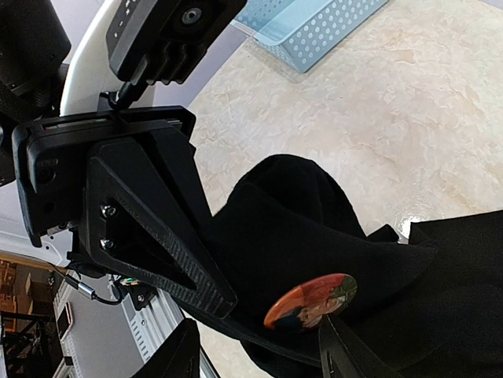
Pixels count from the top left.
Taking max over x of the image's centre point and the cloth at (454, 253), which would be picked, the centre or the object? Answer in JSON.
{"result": "the object"}
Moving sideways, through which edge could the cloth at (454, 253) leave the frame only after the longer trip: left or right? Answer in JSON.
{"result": "left"}
